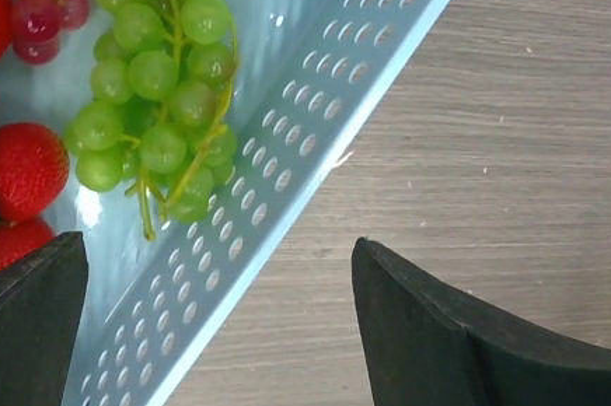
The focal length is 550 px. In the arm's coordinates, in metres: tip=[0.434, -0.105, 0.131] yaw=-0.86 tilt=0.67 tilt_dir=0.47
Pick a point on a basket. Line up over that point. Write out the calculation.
Basket: pixel (380, 41)
Going straight down, the gripper lands at: (188, 188)
Offset right in the picture ≈ 0.060 m
Offset up in the picture ≈ 0.056 m
Picture right, in the arm's axes = (cos(yaw), sin(yaw)) = (cos(-0.86), sin(-0.86)) = (0.652, -0.758)
Picture up, in the arm's axes = (-sin(yaw), cos(yaw)) = (0.758, 0.652)
Move = offset right × picture right + offset up × picture up = 0.060 × (0.652, -0.758) + 0.056 × (0.758, 0.652) = (0.082, -0.009) m
New position = tip + move = (0.434, -0.105) + (0.082, -0.009) = (0.516, -0.114) m
Length of the move = √(0.082² + (-0.009)²) = 0.082 m
Lined up before moving (within 0.02 m)? 0.082 ≥ 0.02, so no
